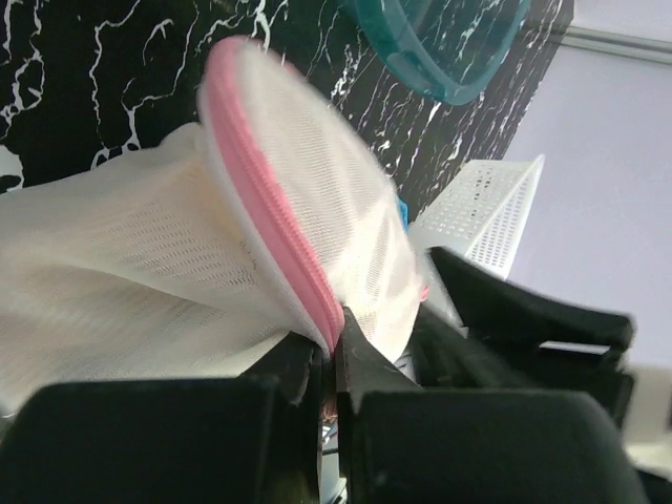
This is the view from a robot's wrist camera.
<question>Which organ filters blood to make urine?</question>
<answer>The kidney</answer>
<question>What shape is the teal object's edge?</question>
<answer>Its edge is curved and rounded.</answer>
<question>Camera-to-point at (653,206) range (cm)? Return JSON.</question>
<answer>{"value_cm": 73}</answer>
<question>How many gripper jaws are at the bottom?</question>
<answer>Two</answer>
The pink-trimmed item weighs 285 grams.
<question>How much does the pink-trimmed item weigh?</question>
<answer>It weighs 285 grams.</answer>
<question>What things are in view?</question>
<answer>Pale mesh fabric with pink trim, teal container, white perforated basket, black marbled surface, black gripper</answer>
